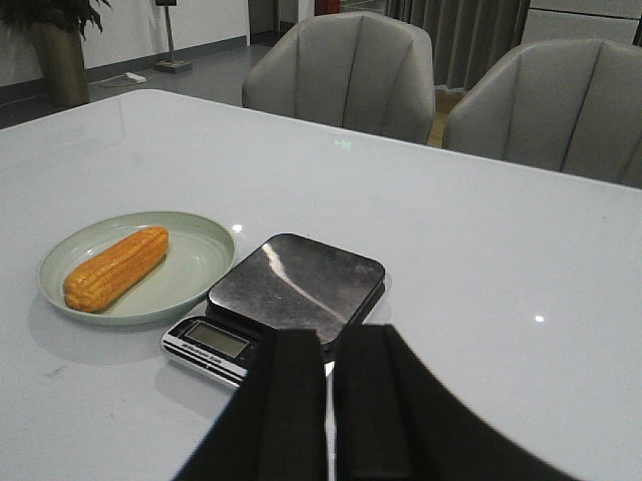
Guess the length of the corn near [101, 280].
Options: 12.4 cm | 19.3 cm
12.4 cm
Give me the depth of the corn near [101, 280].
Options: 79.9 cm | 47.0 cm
47.0 cm
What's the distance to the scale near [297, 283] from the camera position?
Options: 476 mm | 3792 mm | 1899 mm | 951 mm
476 mm
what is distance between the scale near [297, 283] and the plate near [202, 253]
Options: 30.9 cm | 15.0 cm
15.0 cm
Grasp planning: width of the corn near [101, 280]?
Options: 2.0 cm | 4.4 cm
4.4 cm
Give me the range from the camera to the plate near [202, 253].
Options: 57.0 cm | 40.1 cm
57.0 cm
